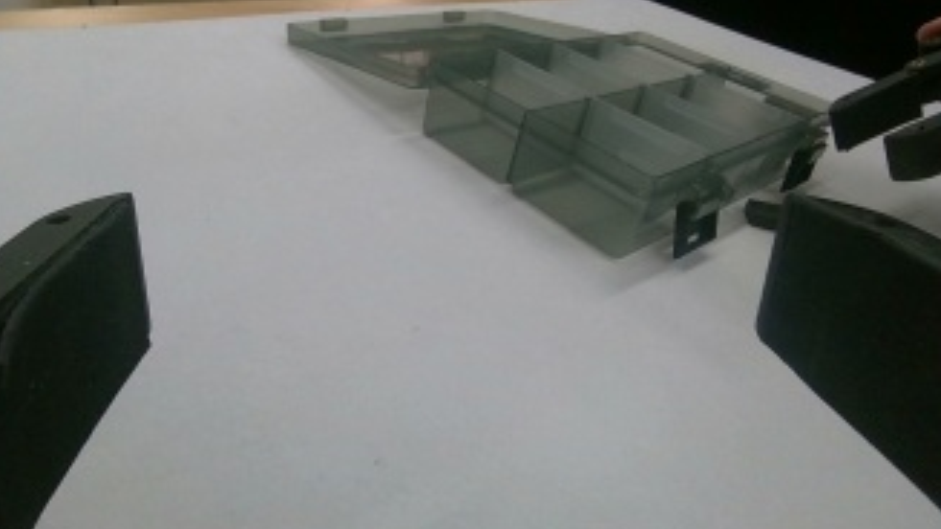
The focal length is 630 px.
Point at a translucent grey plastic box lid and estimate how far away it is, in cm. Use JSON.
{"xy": [634, 133], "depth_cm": 28.4}
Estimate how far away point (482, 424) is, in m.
0.179
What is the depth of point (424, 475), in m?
0.162
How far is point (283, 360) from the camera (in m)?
0.188
